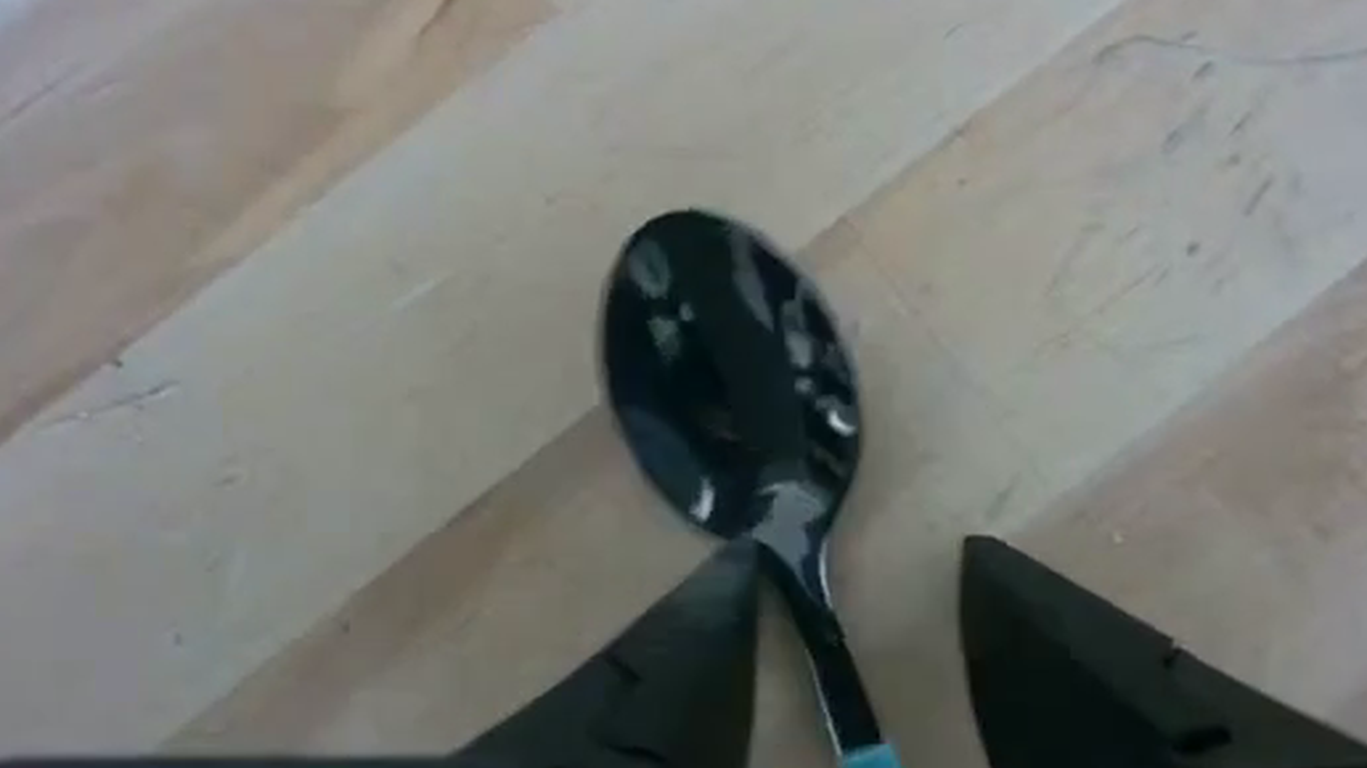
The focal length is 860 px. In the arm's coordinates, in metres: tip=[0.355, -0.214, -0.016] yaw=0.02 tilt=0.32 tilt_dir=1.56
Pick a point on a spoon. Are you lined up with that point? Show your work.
Spoon: pixel (732, 403)
Going straight down, the gripper lands at: (860, 573)
Offset right in the picture ≈ -0.016 m
Offset up in the picture ≈ 0.021 m
Picture right, in the arm's axes = (cos(yaw), sin(yaw)) = (cos(0.02), sin(0.02)) = (1.000, 0.020)
Picture up, in the arm's axes = (-sin(yaw), cos(yaw)) = (-0.020, 1.000)
Move = offset right * picture right + offset up * picture up = -0.016 * (1.000, 0.020) + 0.021 * (-0.020, 1.000) = (-0.016, 0.021) m
New position = tip + move = (0.355, -0.214) + (-0.016, 0.021) = (0.339, -0.193) m
Distance to move = sqrt((-0.016)^2 + 0.021^2) = 0.026 m
Lined up (within 0.02 m)? 0.026 >= 0.02, so no
